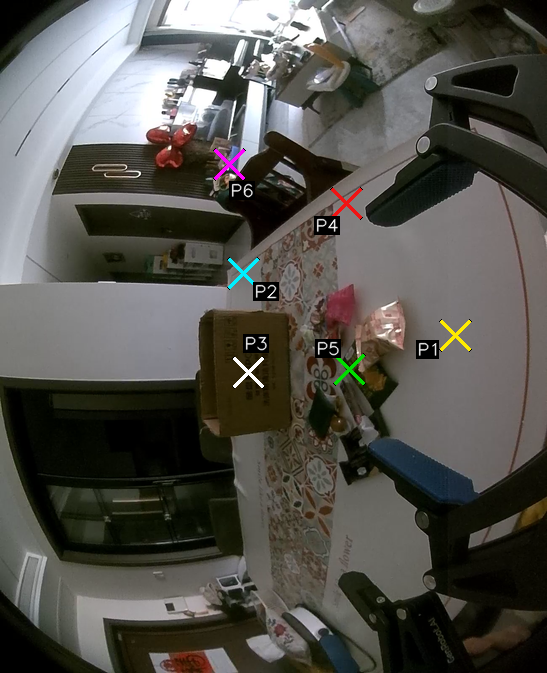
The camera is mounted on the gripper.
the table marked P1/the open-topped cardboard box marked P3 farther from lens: open-topped cardboard box
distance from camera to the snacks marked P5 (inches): 13.4
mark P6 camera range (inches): 79.4
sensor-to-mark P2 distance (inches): 29.4
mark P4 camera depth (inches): 14.1
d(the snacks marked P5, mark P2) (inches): 20.1
